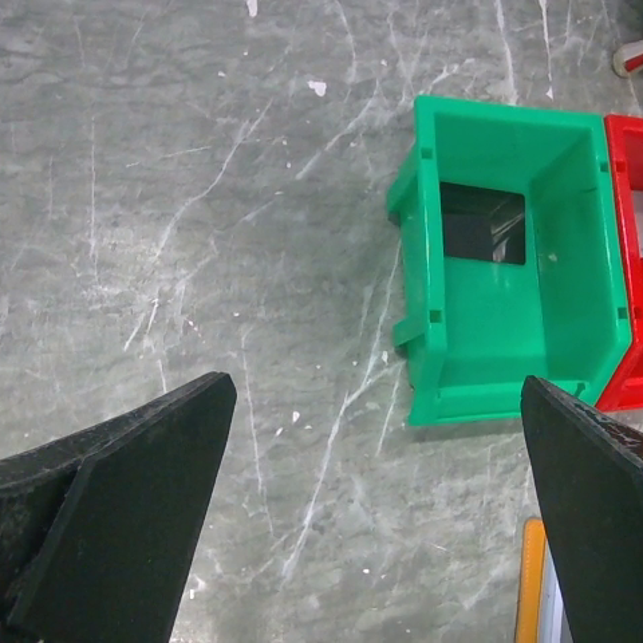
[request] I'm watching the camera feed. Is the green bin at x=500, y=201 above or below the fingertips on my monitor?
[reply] above
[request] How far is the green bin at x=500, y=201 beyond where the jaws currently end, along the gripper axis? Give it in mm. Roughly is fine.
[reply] 228
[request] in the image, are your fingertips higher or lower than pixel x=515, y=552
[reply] higher
